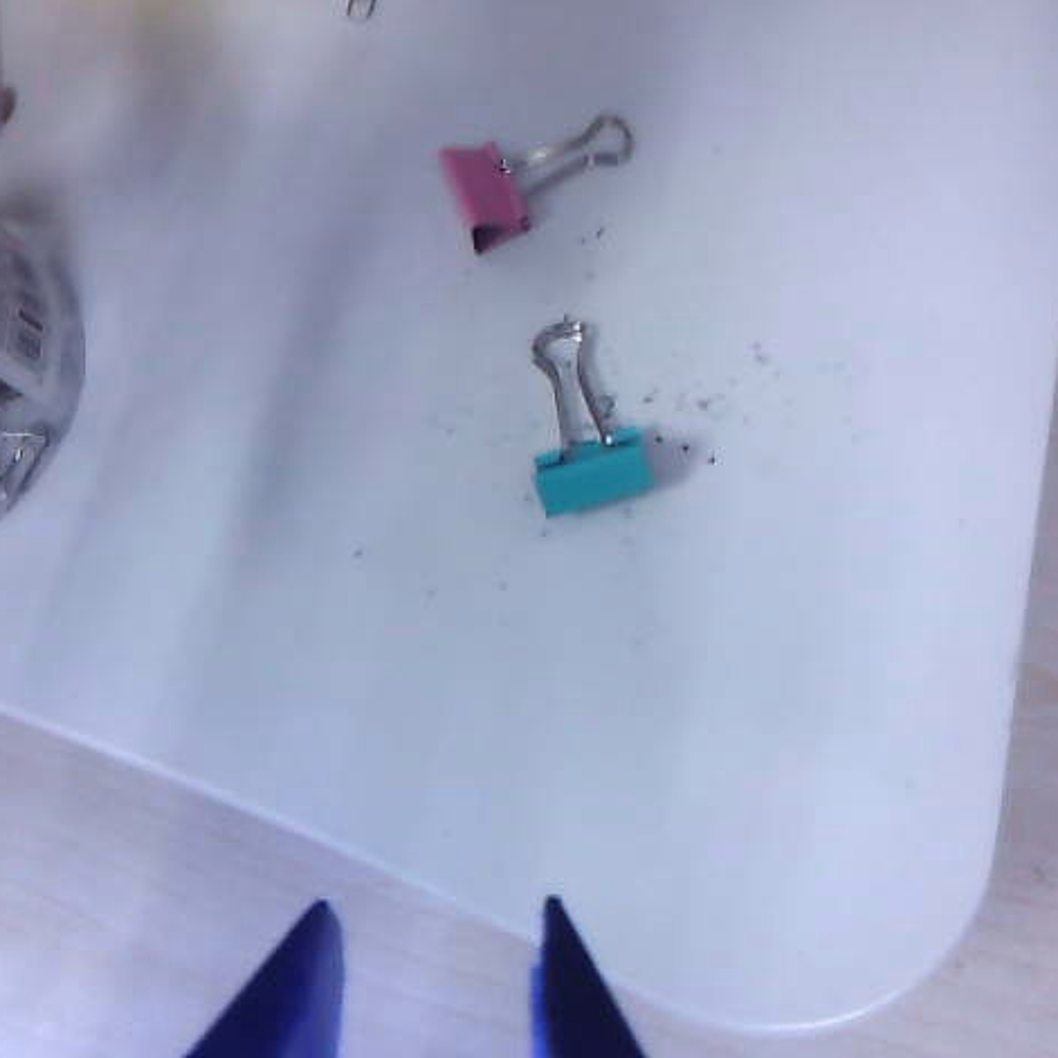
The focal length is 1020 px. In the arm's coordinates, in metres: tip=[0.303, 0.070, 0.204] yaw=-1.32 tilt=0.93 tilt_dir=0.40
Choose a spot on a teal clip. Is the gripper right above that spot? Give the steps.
Teal clip: pixel (585, 475)
Spot straight below the gripper: (620, 913)
Gap right in the picture ≈ -0.005 m
Gap up in the picture ≈ 0.091 m
Picture right, in the arm's axes = (cos(yaw), sin(yaw)) = (cos(-1.32), sin(-1.32)) = (0.248, -0.969)
Picture up, in the arm's axes = (-sin(yaw), cos(yaw)) = (0.969, 0.248)
Move = gap right * picture right + gap up * picture up = -0.005 * (0.248, -0.969) + 0.091 * (0.969, 0.248) = (0.087, 0.027) m
New position = tip + move = (0.303, 0.070) + (0.087, 0.027) = (0.390, 0.097) m
Length of the move = sqrt(0.087^2 + 0.027^2) = 0.091 m
Lined up (within 0.02 m)? 0.091 >= 0.02, so no
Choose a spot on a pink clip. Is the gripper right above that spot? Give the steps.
Pink clip: pixel (490, 194)
Spot straight below the gripper: (620, 913)
Gap right in the picture ≈ -0.030 m
Gap up in the picture ≈ 0.169 m
Picture right, in the arm's axes = (cos(yaw), sin(yaw)) = (cos(-1.32), sin(-1.32)) = (0.248, -0.969)
Picture up, in the arm's axes = (-sin(yaw), cos(yaw)) = (0.969, 0.248)
Move = gap right * picture right + gap up * picture up = -0.030 * (0.248, -0.969) + 0.169 * (0.969, 0.248) = (0.156, 0.071) m
New position = tip + move = (0.303, 0.070) + (0.156, 0.071) = (0.459, 0.141) m
Length of the move = sqrt(0.156^2 + 0.071^2) = 0.171 m
Lined up (within 0.02 m)? 0.171 >= 0.02, so no
